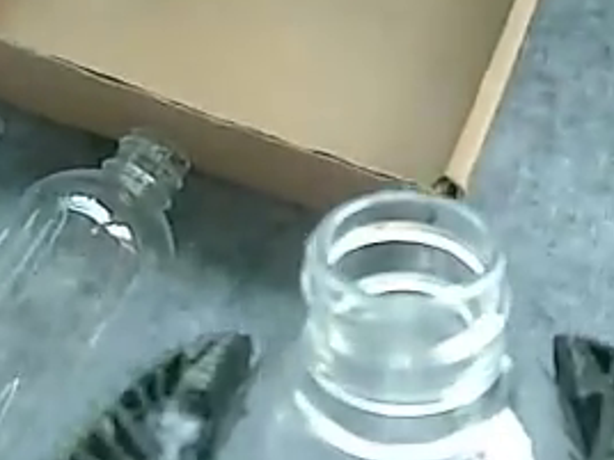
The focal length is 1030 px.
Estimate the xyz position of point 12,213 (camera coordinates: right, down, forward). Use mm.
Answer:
(-78, -5, 286)

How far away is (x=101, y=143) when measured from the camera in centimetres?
29.4

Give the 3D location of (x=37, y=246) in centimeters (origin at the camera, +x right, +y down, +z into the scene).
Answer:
(-7.0, 0.4, 28.2)

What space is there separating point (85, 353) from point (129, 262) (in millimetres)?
26

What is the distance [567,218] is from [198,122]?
10.4 centimetres

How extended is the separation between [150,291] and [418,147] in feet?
0.27

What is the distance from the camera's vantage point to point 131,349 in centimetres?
27.0

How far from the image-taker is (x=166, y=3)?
312 millimetres

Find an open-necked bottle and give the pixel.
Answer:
(406, 287)

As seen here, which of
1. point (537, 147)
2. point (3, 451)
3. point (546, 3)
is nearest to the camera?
point (3, 451)

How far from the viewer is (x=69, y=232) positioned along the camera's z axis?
28.3cm

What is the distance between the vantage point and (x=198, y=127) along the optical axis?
0.26 m

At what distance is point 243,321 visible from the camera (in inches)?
10.71

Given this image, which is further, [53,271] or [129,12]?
[129,12]

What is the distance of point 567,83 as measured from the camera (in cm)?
30.0

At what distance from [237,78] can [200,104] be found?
13 millimetres

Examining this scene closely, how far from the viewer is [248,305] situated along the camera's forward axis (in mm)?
274

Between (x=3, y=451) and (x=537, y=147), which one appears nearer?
(x=3, y=451)
